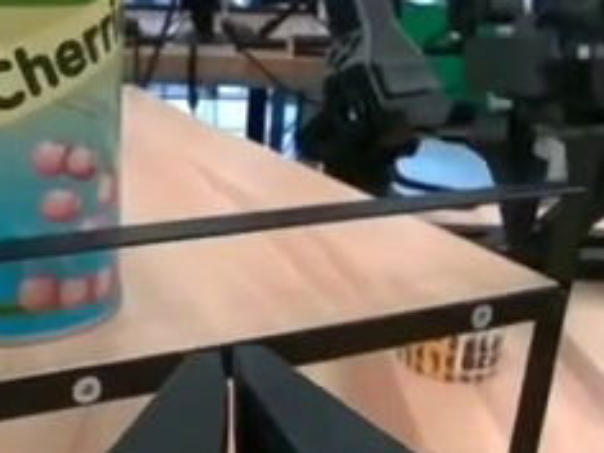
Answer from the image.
Need to know the nearer one: point (364, 280) or point (259, 444). Tell me briefly. Point (259, 444), by the look of it.
Need to know the nearer one: point (372, 336) or point (303, 451). Tell me briefly. Point (303, 451), by the look of it.
Need to know the nearer one: point (577, 26) or point (333, 11). Tell me briefly. Point (577, 26), by the look of it.
